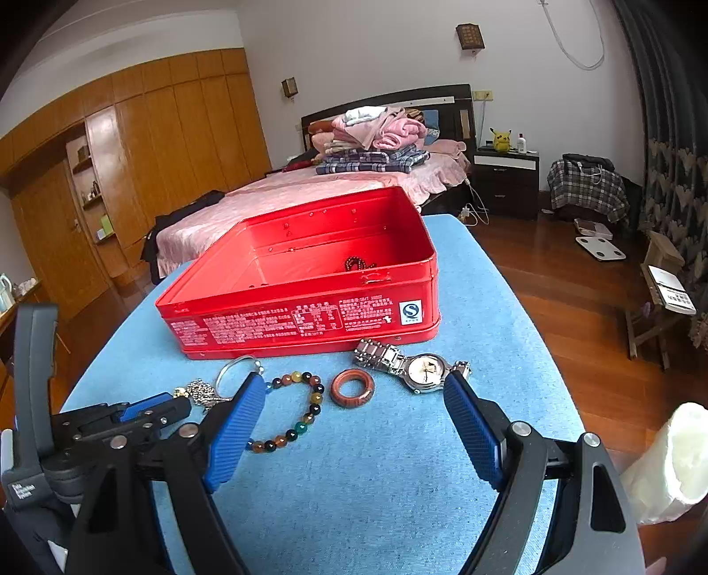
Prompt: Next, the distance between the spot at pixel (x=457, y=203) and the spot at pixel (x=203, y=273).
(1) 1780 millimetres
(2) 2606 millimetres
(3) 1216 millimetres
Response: 1

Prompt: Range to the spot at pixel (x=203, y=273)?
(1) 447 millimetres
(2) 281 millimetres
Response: 2

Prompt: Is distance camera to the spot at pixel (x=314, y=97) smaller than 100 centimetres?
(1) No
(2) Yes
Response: 1

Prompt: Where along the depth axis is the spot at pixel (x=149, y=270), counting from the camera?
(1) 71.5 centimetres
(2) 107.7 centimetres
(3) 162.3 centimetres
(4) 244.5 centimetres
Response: 4

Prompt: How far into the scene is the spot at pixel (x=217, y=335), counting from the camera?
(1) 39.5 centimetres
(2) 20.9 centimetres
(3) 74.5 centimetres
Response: 2

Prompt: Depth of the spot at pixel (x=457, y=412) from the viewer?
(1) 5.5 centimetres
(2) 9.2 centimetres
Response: 2

